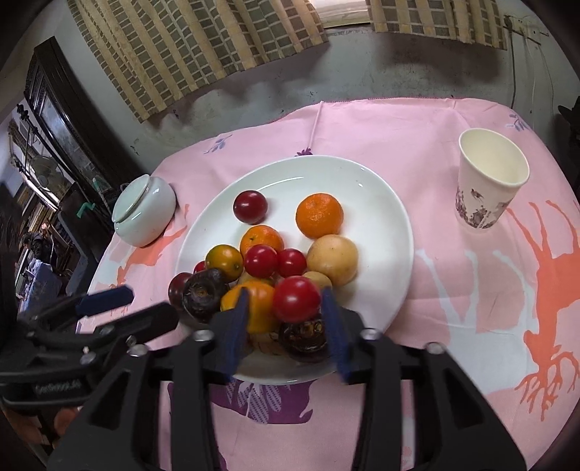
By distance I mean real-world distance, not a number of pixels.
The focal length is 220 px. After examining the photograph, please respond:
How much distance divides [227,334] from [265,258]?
0.103m

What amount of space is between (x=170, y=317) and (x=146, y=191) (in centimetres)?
29.8

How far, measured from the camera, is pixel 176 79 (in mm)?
666

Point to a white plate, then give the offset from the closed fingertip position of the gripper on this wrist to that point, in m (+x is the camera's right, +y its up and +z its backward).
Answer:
[381, 217], offset (0.090, 0.055, -0.074)

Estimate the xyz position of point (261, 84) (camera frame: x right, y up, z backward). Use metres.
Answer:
(-0.101, 0.595, -0.718)

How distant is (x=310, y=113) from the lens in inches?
14.35

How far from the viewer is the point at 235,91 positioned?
755 mm

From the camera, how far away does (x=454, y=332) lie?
13.2 centimetres

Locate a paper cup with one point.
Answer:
[489,181]

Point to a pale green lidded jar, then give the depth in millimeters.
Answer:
[145, 210], 312 millimeters

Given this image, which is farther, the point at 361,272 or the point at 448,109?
the point at 448,109

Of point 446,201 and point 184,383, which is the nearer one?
point 184,383

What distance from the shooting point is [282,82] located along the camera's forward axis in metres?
0.699

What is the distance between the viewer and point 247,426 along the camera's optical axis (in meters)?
0.148

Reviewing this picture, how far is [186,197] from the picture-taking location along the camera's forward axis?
361 mm

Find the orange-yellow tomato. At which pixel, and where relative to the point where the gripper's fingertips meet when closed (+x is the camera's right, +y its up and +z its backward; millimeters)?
[259, 308], offset (-19, -10, -10)

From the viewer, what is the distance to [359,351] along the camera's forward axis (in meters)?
0.070

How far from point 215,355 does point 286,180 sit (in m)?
0.240

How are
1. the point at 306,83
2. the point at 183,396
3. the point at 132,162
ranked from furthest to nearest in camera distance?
the point at 132,162 → the point at 306,83 → the point at 183,396

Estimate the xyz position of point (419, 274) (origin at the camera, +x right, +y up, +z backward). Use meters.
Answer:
(0.117, -0.033, -0.172)

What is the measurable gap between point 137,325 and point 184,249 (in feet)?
0.592

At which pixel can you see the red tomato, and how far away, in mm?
(296, 299), 123 mm
